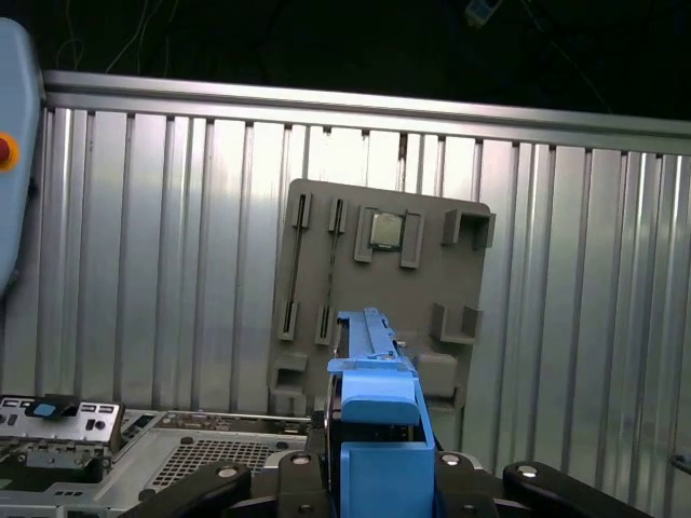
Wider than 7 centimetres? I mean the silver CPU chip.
no

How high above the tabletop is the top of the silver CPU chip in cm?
1.9 centimetres

